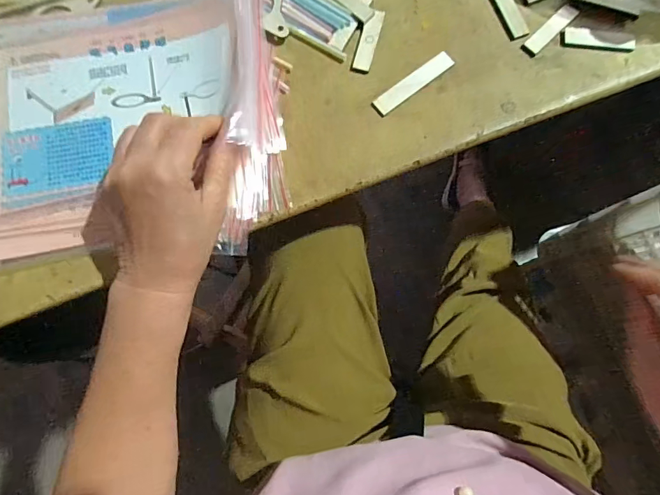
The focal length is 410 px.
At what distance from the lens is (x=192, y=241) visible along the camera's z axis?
0.286 metres

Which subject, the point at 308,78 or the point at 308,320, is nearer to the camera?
the point at 308,78

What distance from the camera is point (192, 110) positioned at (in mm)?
348

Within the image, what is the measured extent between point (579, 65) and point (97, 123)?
16.18 inches

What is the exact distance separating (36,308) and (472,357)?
1.508 ft

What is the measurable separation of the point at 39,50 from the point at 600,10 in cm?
48.5

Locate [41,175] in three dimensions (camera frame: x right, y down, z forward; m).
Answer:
(-0.232, -0.058, 0.340)

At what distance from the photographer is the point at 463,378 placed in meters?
0.495

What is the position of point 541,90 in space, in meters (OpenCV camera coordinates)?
(0.181, -0.134, 0.347)

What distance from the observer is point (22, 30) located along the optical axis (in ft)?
1.208

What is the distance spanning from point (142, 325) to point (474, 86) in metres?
0.322

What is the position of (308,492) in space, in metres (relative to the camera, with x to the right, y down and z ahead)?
(-0.016, 0.186, 0.315)

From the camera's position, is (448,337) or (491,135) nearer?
(491,135)

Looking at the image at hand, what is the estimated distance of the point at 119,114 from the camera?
1.151ft

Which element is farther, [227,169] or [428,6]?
[428,6]

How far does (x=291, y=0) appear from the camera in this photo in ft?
1.199

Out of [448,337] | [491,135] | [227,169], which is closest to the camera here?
[227,169]

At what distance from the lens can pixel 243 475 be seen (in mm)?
390

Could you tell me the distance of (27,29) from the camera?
0.368 metres

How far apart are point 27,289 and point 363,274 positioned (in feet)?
0.980

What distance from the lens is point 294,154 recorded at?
0.348 m

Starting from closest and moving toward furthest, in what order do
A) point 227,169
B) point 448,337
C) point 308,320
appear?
point 227,169 < point 308,320 < point 448,337

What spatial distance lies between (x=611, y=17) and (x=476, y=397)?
40.8 cm
